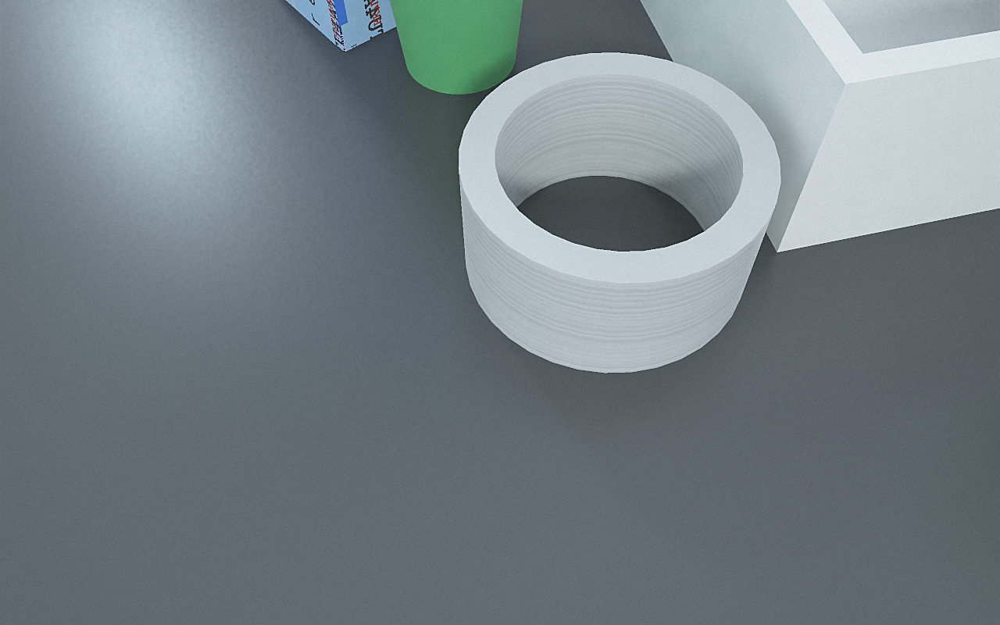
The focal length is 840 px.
Prompt: What's the length of the vector from the spot at pixel (720,76) to the spot at pixel (716,88)?
(A) 0.14 meters
(B) 0.02 meters
(C) 0.08 meters
(D) 0.04 meters
Response: D

Prompt: How far away does the spot at pixel (242,250) sit from the point where this was shot?
(A) 0.30 meters
(B) 0.16 meters
Response: A

Prompt: If you measured straight from the spot at pixel (437,612) to the spot at pixel (984,23) with a ruler, what would you get?
(A) 0.34 meters
(B) 0.67 meters
(C) 0.17 meters
Response: A

Prompt: does the camera sit more than 0.2 meters from the spot at pixel (984,23)
(A) Yes
(B) No
Response: A

Prompt: Can you tell how much farther the camera is from the spot at pixel (716,88) than from the spot at pixel (437,612)?
(A) 0.02 meters
(B) 0.10 meters
(C) 0.01 meters
(D) 0.05 meters
Response: D

